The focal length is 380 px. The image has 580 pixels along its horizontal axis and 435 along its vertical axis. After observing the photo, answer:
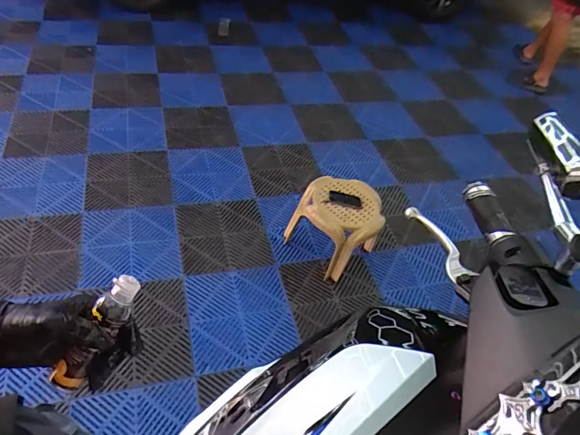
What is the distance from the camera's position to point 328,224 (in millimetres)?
1427

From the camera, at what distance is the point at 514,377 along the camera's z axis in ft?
1.108

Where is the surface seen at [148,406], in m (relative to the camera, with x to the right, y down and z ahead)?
(-0.440, 0.584, 1.146)

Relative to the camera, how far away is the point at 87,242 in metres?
1.433

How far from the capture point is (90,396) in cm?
111.4

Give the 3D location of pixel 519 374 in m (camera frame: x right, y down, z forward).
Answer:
(0.187, 0.129, 0.336)

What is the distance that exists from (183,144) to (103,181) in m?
0.525

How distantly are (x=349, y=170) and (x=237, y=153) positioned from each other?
0.607 m

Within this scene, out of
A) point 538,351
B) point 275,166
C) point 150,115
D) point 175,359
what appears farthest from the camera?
point 275,166

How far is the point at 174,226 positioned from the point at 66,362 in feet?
4.064

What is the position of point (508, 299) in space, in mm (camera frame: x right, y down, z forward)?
(204, 77, 383)

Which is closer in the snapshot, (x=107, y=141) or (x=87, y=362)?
(x=87, y=362)

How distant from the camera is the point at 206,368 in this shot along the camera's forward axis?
126.2 centimetres

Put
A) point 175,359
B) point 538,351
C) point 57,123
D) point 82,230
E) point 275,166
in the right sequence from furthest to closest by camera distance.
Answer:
point 275,166 → point 57,123 → point 82,230 → point 175,359 → point 538,351

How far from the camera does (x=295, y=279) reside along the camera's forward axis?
5.147 ft

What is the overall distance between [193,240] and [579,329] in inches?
54.59

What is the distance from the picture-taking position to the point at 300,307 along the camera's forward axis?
1.489 m

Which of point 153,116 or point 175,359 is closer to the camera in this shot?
point 175,359

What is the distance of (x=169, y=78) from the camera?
2.005m

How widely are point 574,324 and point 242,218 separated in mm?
1414

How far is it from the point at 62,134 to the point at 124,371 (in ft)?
3.746

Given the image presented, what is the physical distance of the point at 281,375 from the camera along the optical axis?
1.627ft

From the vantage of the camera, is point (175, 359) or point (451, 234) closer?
point (175, 359)
